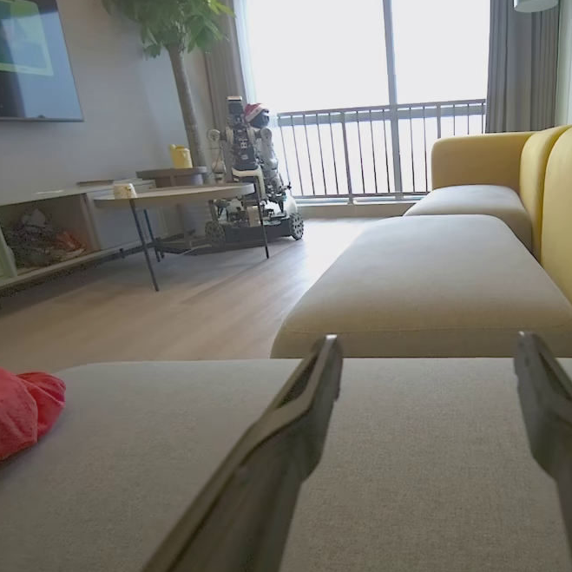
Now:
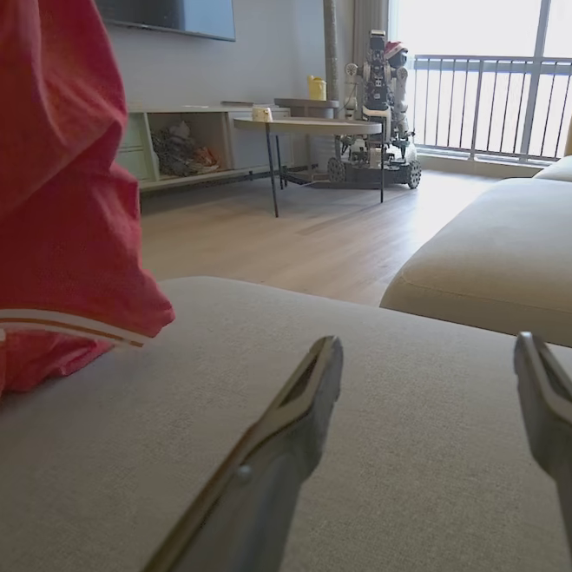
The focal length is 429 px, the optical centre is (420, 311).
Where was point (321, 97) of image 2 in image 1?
[187, 165]
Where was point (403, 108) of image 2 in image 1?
[273, 165]
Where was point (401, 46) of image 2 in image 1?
[261, 107]
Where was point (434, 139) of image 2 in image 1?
[311, 189]
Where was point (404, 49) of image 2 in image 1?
[264, 109]
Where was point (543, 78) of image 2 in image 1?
[401, 122]
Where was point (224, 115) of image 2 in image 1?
[82, 196]
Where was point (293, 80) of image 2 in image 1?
[155, 151]
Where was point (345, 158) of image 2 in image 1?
[223, 220]
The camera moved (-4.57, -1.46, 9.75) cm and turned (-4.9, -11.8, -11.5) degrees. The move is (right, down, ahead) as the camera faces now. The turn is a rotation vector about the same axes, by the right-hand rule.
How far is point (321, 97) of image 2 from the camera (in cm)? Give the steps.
In image 1: (187, 165)
Lens distortion: small
With the camera's turn undone = (187, 165) rotated by (4.9, 11.8, 11.5) degrees = (319, 102)
Shift in y = 102 − 97 = 5 px, too small to triangulate
Estimated depth ≈ 304.6 cm
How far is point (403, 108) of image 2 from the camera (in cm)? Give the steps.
In image 1: (273, 165)
Lens distortion: small
With the camera's turn undone = (273, 165) rotated by (4.9, 11.8, 11.5) degrees = (397, 112)
Shift in x = 397 − 403 = -6 px, too small to triangulate
Estimated depth ≈ 294.7 cm
